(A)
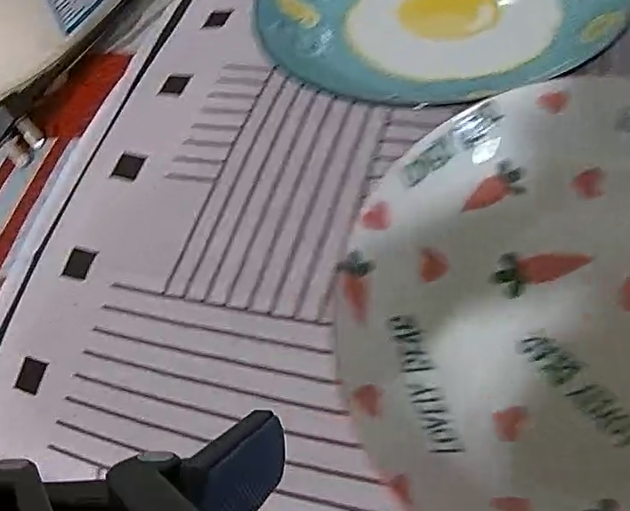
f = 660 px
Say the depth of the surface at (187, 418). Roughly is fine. 0.24 m
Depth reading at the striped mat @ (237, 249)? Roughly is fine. 0.28 m
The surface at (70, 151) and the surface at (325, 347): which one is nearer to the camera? The surface at (325, 347)
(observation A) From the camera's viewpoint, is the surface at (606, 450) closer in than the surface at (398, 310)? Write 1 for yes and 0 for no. 1
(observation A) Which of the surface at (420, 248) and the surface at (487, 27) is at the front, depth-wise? The surface at (420, 248)
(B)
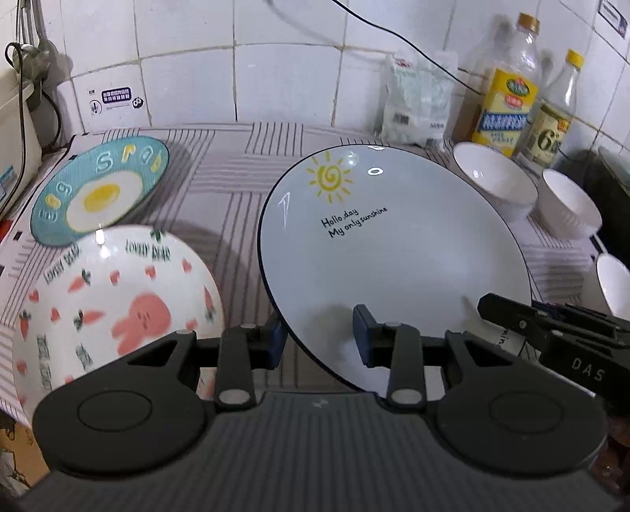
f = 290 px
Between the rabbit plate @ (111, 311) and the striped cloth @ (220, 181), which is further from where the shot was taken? The striped cloth
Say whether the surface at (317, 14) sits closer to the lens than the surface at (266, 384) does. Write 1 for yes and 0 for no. 0
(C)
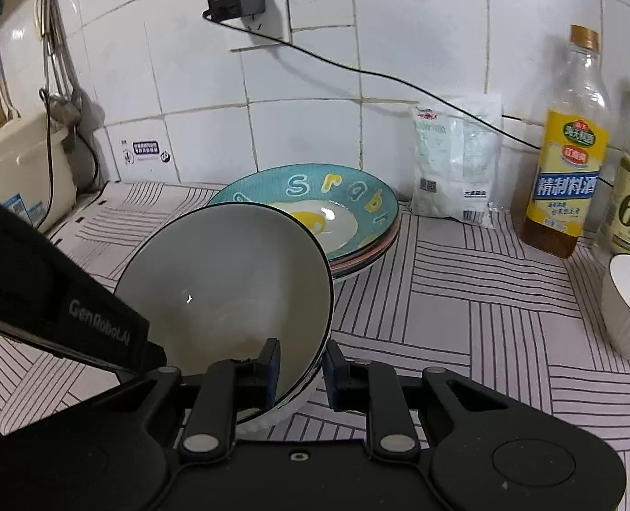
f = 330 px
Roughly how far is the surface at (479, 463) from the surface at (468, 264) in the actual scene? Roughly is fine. 0.29 m
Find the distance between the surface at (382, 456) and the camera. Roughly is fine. 0.05 m
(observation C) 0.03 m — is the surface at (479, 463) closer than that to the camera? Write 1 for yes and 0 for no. 0
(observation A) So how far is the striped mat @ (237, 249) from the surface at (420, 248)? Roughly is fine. 0.08 m
